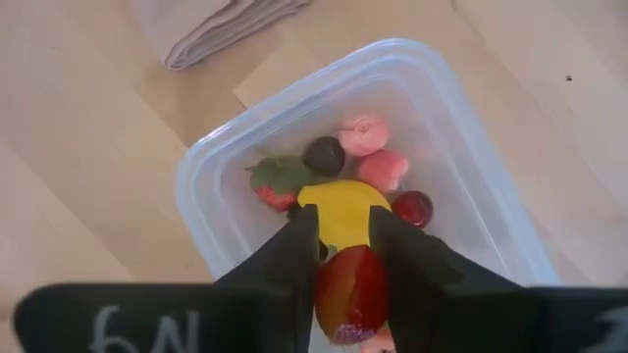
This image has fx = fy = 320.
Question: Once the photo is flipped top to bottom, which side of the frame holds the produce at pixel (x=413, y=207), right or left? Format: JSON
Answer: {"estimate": "right"}

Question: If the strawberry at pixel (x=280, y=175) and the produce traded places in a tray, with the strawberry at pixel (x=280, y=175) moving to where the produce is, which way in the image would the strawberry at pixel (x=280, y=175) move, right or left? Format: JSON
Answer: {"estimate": "right"}

